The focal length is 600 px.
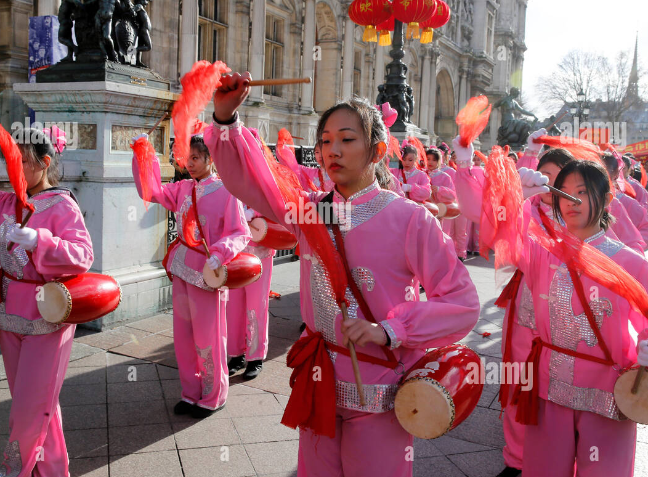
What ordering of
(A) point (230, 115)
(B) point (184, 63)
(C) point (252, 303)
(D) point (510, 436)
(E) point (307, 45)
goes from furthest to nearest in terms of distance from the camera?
(E) point (307, 45) → (B) point (184, 63) → (C) point (252, 303) → (D) point (510, 436) → (A) point (230, 115)

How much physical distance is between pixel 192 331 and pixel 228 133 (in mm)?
2697

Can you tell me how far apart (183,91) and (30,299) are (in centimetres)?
135

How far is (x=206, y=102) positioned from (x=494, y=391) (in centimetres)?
367

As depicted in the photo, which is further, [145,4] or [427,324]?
[145,4]

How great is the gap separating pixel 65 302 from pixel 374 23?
968 centimetres

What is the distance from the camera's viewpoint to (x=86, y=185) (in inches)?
240

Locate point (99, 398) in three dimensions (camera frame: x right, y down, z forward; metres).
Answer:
(-1.68, 1.20, 4.49)

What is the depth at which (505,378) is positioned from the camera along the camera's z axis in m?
3.31

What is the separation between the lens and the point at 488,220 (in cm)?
287

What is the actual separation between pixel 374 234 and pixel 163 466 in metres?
2.21

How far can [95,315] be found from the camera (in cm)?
326

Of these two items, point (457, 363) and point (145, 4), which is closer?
point (457, 363)

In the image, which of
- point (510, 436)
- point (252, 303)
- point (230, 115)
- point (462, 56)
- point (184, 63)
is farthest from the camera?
point (462, 56)

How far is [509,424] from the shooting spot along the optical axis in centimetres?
371

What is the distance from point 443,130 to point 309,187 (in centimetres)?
4007

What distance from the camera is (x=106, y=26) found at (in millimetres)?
6138

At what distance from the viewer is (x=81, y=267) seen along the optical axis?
3070 mm

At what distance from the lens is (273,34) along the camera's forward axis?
22.6 meters

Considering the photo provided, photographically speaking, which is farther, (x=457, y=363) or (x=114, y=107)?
(x=114, y=107)

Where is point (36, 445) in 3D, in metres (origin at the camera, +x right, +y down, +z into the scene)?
(-1.46, 1.05, 3.04)

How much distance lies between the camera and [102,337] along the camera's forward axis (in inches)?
228

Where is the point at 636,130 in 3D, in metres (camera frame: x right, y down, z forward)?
(40.73, -14.00, 79.21)
